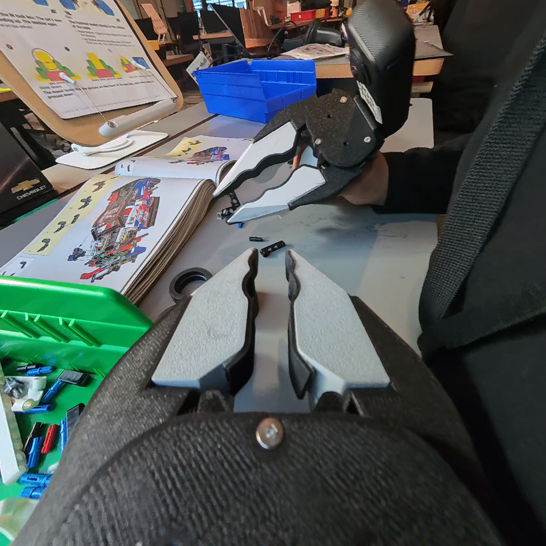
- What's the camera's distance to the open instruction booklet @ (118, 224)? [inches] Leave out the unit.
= 10.9
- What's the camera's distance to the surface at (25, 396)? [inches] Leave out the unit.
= 6.6
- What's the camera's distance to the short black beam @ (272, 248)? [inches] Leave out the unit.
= 10.3
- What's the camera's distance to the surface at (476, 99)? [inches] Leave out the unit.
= 38.6
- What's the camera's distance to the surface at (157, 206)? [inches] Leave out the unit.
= 11.5
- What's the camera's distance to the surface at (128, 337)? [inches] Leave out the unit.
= 5.0
